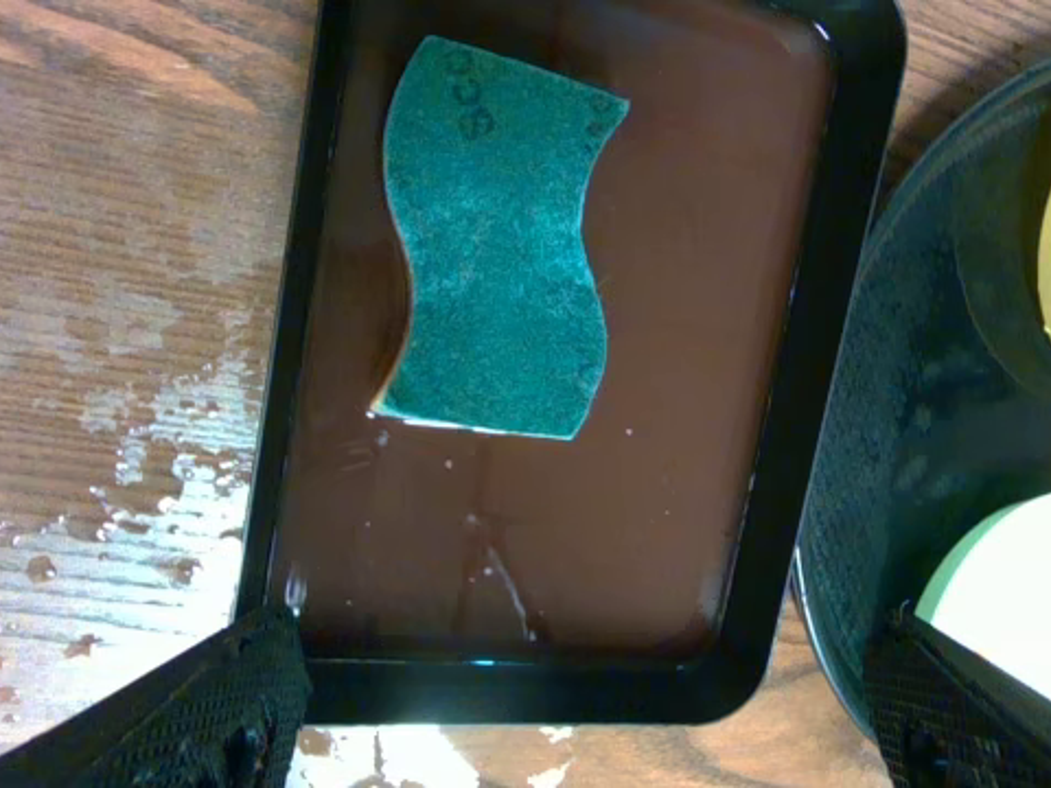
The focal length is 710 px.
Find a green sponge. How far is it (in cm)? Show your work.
Location: (500, 130)
Opposite edges: (479, 429), (511, 60)
Span in pixels = sqrt((511 - 479)**2 + (429 - 60)**2) = 370 px
Actual span ~ 11.3 cm
Distance = focal length * actual span / span in pixels = 710 * 11.3 / 370 = 21.7 cm
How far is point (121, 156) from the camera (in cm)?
21.4
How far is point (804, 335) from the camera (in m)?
0.267
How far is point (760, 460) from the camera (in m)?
0.283
